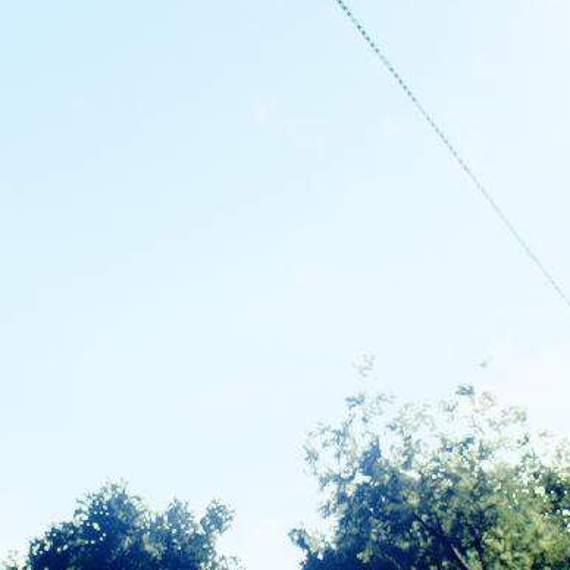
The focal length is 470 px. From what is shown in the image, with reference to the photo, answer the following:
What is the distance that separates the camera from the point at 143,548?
49473 millimetres

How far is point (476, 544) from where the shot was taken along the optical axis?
107 feet

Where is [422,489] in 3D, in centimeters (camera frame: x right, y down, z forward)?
(905, 1397, 3086)

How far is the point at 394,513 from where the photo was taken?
3206cm

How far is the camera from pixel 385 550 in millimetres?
71412

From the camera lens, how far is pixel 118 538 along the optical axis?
171 ft

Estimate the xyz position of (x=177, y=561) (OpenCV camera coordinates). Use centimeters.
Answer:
(-1200, 3120, 5025)

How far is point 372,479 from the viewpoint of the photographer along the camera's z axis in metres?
32.2

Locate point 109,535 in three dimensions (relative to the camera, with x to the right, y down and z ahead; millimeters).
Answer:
(-19985, 29044, 51509)

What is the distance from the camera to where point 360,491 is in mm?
32488

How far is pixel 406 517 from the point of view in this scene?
1132 inches

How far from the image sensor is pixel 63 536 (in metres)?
52.9

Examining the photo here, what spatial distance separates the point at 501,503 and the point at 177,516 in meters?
42.9
